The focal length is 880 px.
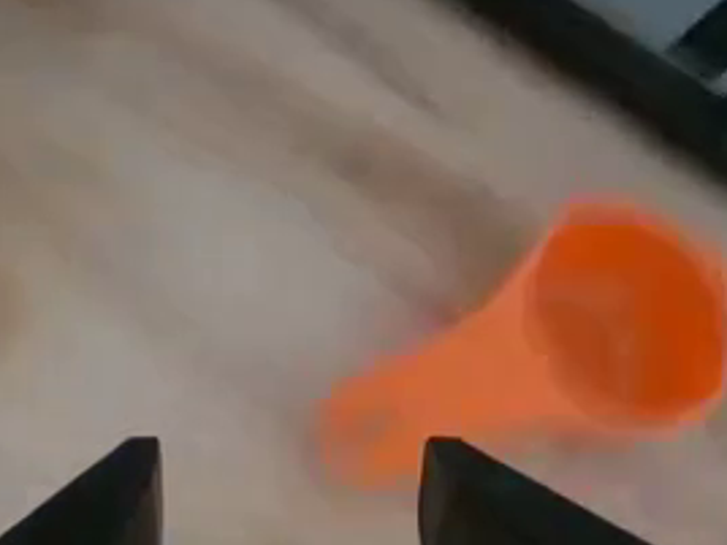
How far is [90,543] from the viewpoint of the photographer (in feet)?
0.231

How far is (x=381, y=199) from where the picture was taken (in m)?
0.322

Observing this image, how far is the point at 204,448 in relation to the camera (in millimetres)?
262

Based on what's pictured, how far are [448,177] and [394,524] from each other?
13.1 cm

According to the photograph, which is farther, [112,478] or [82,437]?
[82,437]

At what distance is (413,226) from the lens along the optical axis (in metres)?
0.322

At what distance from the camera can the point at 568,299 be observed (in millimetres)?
310

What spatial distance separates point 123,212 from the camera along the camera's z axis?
0.281 m

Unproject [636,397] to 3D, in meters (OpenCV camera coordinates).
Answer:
(0.082, 0.039, 0.286)

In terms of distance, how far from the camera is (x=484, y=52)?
0.366 metres

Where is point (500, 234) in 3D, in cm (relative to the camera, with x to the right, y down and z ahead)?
(4.8, -1.3, 33.5)

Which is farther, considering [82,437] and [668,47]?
[668,47]

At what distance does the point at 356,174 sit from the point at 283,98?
0.127 feet

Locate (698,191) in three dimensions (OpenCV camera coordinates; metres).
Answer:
(0.131, -0.032, 0.379)

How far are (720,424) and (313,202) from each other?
169 millimetres

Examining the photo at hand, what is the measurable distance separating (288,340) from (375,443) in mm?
43

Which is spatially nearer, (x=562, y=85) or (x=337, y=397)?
(x=337, y=397)

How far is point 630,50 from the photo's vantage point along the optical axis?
0.360 m

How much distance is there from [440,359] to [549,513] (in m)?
0.205

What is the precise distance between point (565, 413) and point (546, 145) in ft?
0.401

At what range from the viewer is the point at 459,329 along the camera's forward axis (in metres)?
0.291

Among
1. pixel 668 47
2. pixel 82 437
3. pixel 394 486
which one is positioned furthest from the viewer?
pixel 668 47

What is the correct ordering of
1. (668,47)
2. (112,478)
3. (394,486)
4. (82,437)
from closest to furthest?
(112,478), (82,437), (394,486), (668,47)
